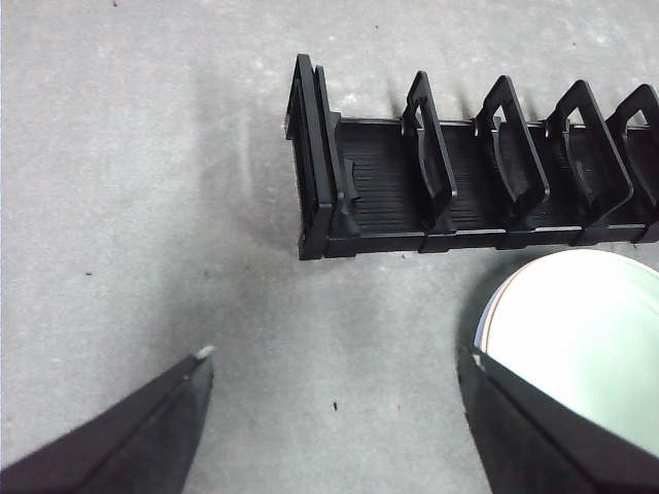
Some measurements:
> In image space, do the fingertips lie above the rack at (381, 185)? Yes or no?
No.
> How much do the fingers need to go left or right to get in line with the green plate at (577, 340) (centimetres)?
18.1 right
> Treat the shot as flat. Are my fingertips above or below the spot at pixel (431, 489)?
Above.
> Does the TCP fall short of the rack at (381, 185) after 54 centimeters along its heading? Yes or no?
No.
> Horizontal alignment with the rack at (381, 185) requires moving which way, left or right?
right
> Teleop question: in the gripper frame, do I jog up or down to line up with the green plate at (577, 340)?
down
